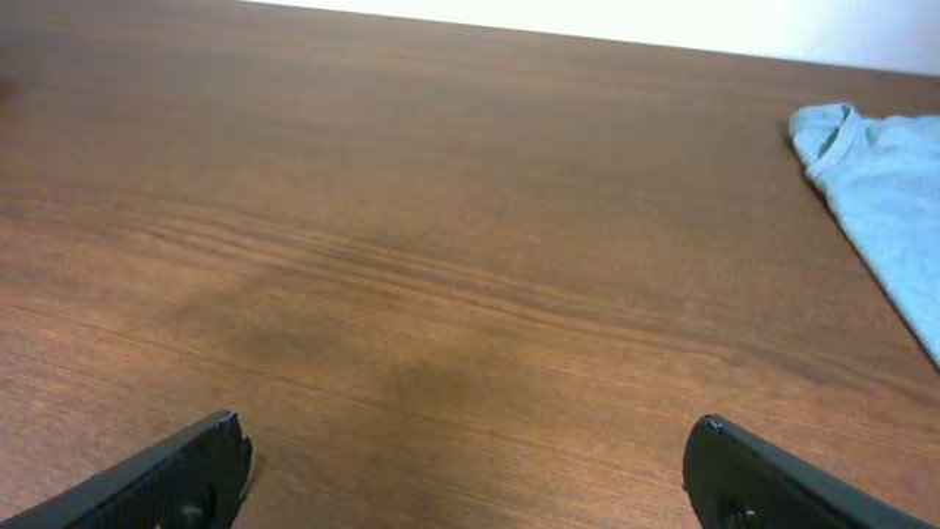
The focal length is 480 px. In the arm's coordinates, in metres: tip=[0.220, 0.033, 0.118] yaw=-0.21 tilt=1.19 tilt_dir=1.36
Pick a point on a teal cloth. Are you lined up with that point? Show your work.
Teal cloth: pixel (870, 159)
Spot straight below the gripper: below the picture
Gap right in the picture ≈ 0.318 m
Gap up in the picture ≈ 0.282 m
Picture right, in the arm's axes = (cos(yaw), sin(yaw)) = (cos(-0.21), sin(-0.21)) = (0.978, -0.208)
Picture up, in the arm's axes = (-sin(yaw), cos(yaw)) = (0.208, 0.978)
Move = gap right × picture right + gap up × picture up = 0.318 × (0.978, -0.208) + 0.282 × (0.208, 0.978) = (0.370, 0.210) m
New position = tip + move = (0.220, 0.033) + (0.370, 0.210) = (0.590, 0.243) m
Distance to move = √(0.370² + 0.210²) = 0.425 m
Lined up (within 0.02 m)? 0.425 ≥ 0.02, so no
